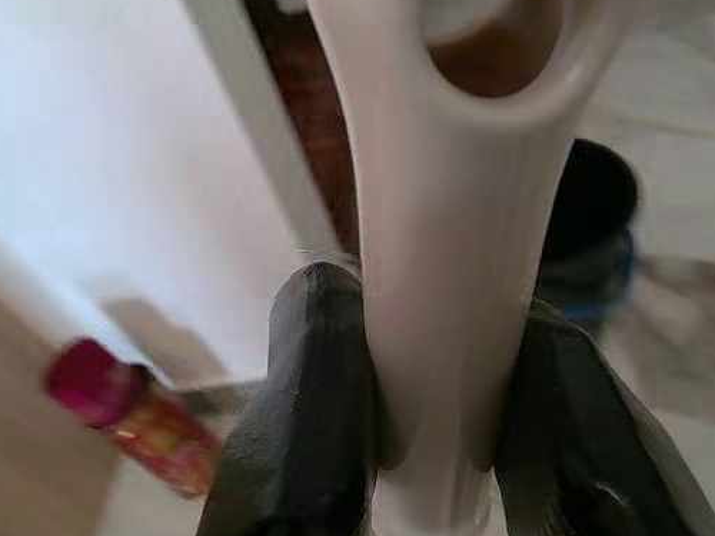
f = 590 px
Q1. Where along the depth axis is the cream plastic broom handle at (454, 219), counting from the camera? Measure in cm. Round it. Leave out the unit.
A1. 6

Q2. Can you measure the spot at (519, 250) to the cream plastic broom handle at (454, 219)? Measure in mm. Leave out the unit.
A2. 12

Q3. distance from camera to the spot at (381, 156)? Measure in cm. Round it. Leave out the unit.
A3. 6

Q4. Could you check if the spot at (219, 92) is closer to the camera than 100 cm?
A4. yes

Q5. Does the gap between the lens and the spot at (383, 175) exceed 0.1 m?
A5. no

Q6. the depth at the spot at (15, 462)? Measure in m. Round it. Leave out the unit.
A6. 0.83

